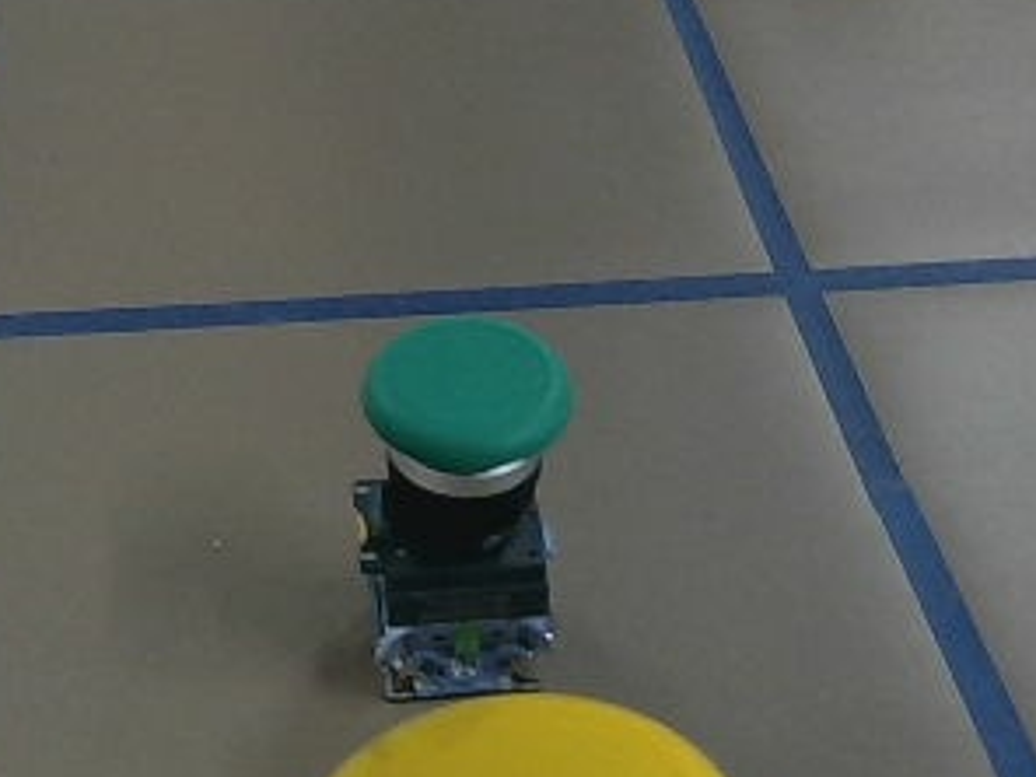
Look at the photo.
> Hey, how wide's the green-capped button @ 463,397, in meters? Reply in plain English.
The green-capped button @ 463,397 is approximately 0.037 meters in width.
> How far into the scene is the green-capped button @ 463,397, counting from the camera, in meters? Reply in plain English.
The photo places the green-capped button @ 463,397 at a depth of 0.292 meters.
